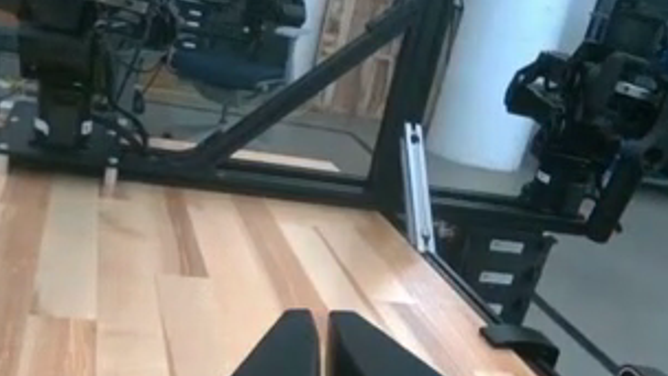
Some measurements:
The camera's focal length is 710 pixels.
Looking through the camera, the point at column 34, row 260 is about 21 inches away.
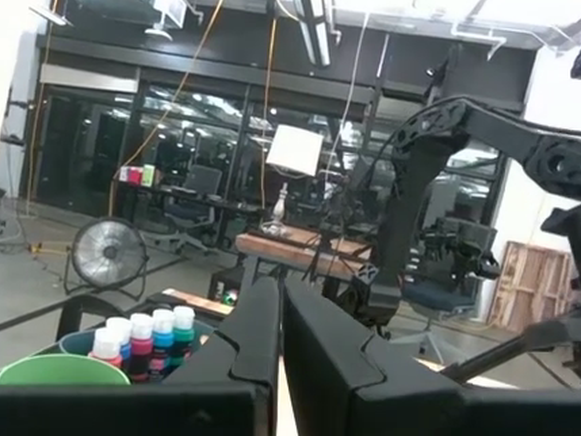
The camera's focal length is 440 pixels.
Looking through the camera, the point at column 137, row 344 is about 19 inches away.
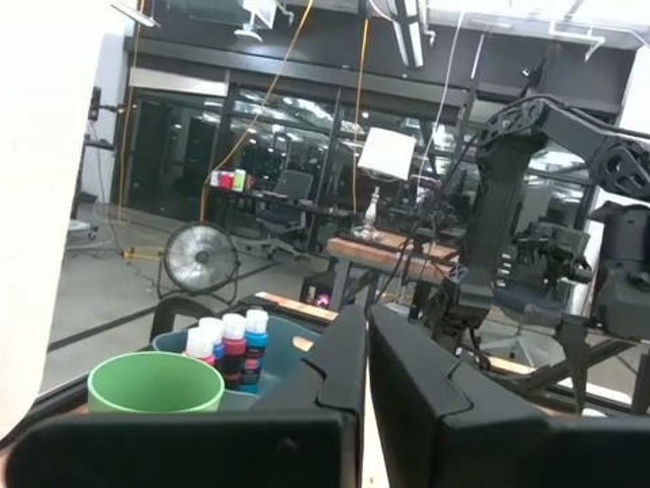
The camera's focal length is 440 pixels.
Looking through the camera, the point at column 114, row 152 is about 186 inches away.
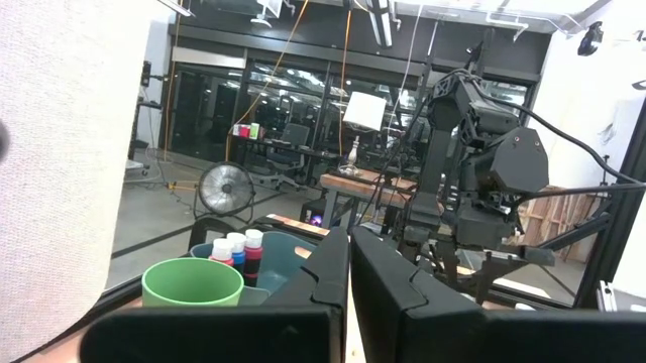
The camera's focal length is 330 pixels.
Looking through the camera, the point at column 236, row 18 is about 174 inches away.
